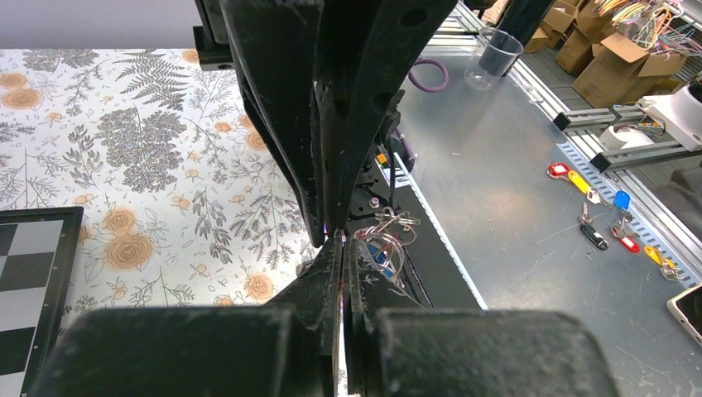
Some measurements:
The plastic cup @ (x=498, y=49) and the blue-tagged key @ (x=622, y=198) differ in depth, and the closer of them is the blue-tagged key.
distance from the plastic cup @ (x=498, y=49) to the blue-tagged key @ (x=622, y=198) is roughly 0.35 metres
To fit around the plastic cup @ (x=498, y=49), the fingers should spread 0.08 metres.
